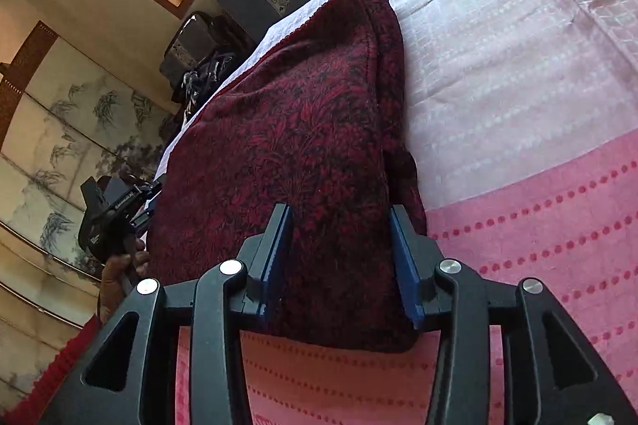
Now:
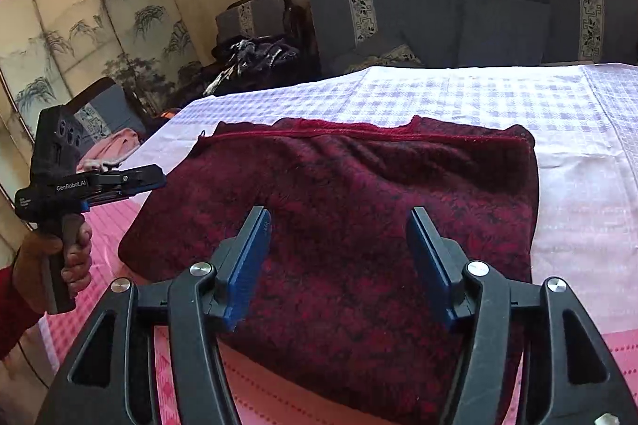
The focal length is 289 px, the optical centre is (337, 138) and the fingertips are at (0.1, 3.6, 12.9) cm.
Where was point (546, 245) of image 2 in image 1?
[432, 85]
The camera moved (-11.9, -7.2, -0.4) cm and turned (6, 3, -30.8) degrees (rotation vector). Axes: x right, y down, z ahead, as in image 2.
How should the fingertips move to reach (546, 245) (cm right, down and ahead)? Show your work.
Match in image 1: (432, 85)
Lens distortion: too large to triangulate
Depth ≈ 18.1 cm
Right of the camera ≈ 17.4 cm
Down from the camera ≈ 8.9 cm
Offset = (right, down, depth) - fingertips = (17.4, 8.9, 18.1) - (0.1, 3.6, 12.9) = (17.3, 5.3, 5.2) cm
Would closing now pinch that exact spot? no
